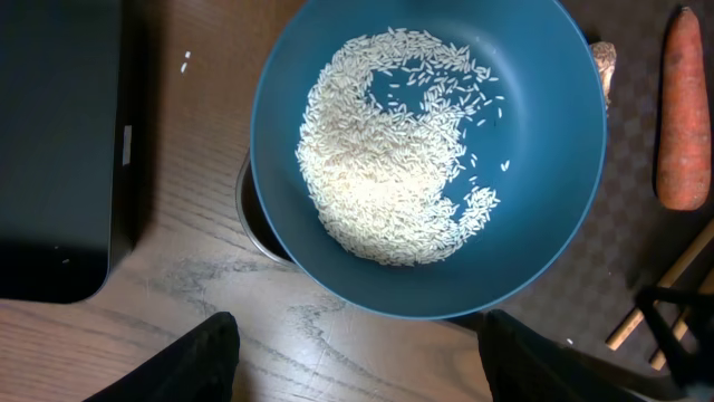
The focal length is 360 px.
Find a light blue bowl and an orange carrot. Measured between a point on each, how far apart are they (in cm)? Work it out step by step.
Light blue bowl: pixel (549, 134), depth ≈ 23.2 cm
Orange carrot: pixel (685, 137), depth ≈ 24.0 cm
Gap in the image plane ≈ 9.6 cm
Depth gap = 24.0 - 23.2 = 0.8 cm
Straight-line distance = sqrt(gap in the image plane^2 + depth gap^2) = sqrt(9.6^2 + 0.8^2) = 9.6 cm
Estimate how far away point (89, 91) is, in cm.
22.1
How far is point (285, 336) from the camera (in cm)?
26.6
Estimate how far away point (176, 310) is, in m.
0.254
